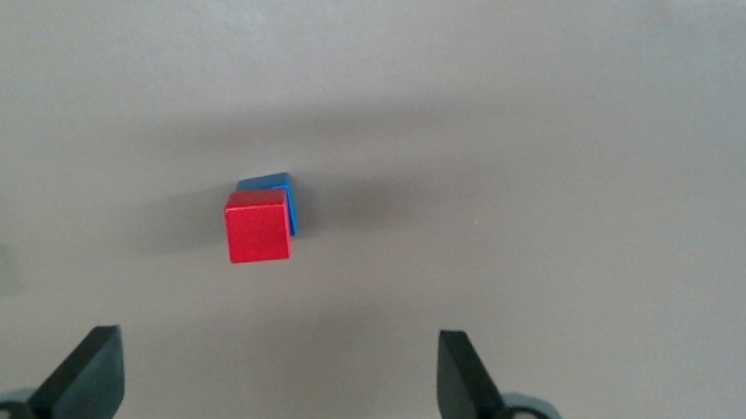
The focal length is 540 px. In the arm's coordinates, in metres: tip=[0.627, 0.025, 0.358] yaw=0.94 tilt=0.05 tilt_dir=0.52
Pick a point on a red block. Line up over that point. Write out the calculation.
Red block: pixel (259, 228)
Where the gripper would land: (287, 157)
Error right in the image ≈ -0.023 m
Error up in the image ≈ -0.043 m
Image right, in the arm's axes = (cos(yaw), sin(yaw)) = (cos(0.94), sin(0.94)) = (0.590, 0.808)
Image up, in the arm's axes = (-sin(yaw), cos(yaw)) = (-0.808, 0.590)
Move = error right × image right + error up × image up = -0.023 × (0.590, 0.808) + (-0.043) × (-0.808, 0.590) = (0.021, -0.044) m
Target = tip + move = (0.627, 0.025) + (0.021, -0.044) = (0.648, -0.019) m
Distance to move = √(0.021² + (-0.044)²) = 0.049 m
Lined up before moving (within 0.02 m)? 0.049 ≥ 0.02, so no
